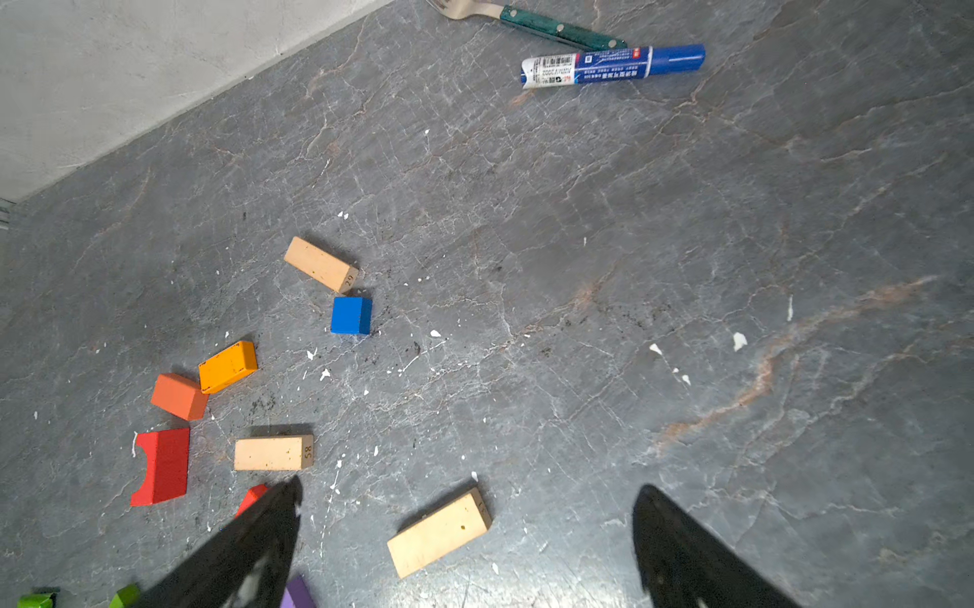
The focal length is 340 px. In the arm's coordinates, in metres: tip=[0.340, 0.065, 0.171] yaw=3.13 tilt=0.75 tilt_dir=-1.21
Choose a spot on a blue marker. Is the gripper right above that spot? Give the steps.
Blue marker: at (624, 64)
Where the gripper would land: (535, 430)
Offset right in the image ≈ 0.081 m
Offset up in the image ≈ 0.247 m
Image right, in the arm's axes = (cos(yaw), sin(yaw)) = (cos(3.13), sin(3.13)) = (-1.000, 0.012)
Image up, in the arm's axes = (-sin(yaw), cos(yaw)) = (-0.012, -1.000)
Move = offset right × image right + offset up × image up = 0.081 × (-1.000, 0.012) + 0.247 × (-0.012, -1.000) = (-0.084, -0.246) m
New position = tip + move = (0.340, 0.065) + (-0.084, -0.246) = (0.256, -0.181) m
Length of the move = √((-0.084)² + (-0.246)²) = 0.260 m
Lined up (within 0.02 m)? 0.260 ≥ 0.02, so no
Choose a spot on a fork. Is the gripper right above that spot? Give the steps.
Fork: at (543, 26)
Where the gripper would land: (535, 430)
Offset right in the image ≈ 0.024 m
Offset up in the image ≈ 0.308 m
Image right, in the arm's axes = (cos(yaw), sin(yaw)) = (cos(3.13), sin(3.13)) = (-1.000, 0.012)
Image up, in the arm's axes = (-sin(yaw), cos(yaw)) = (-0.012, -1.000)
Move = offset right × image right + offset up × image up = 0.024 × (-1.000, 0.012) + 0.308 × (-0.012, -1.000) = (-0.028, -0.308) m
New position = tip + move = (0.340, 0.065) + (-0.028, -0.308) = (0.312, -0.243) m
Length of the move = √((-0.028)² + (-0.308)²) = 0.309 m
Lined up (within 0.02 m)? 0.309 ≥ 0.02, so no
